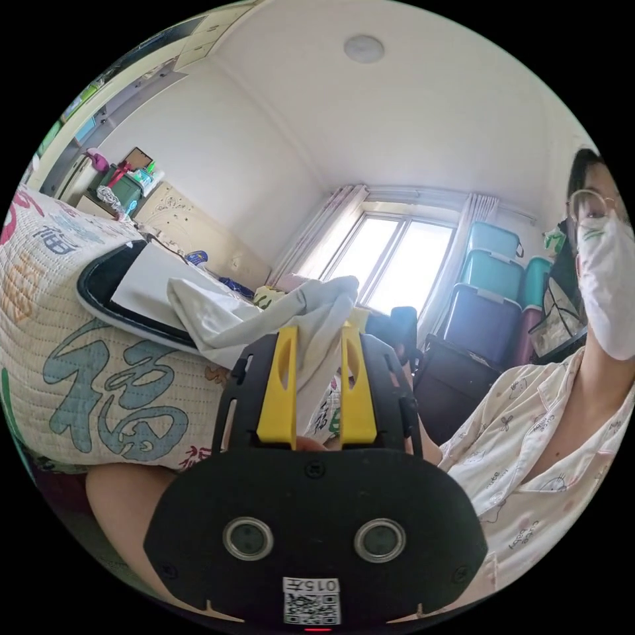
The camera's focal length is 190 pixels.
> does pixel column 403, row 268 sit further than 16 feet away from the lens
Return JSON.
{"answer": false}
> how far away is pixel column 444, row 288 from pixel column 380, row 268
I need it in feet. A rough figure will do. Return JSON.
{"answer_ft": 4}
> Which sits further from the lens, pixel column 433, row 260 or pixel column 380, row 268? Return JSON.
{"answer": "pixel column 380, row 268"}
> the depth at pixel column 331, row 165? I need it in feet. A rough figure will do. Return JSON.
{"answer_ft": 9}
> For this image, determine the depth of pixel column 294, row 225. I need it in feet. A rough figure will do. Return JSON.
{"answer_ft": 11}
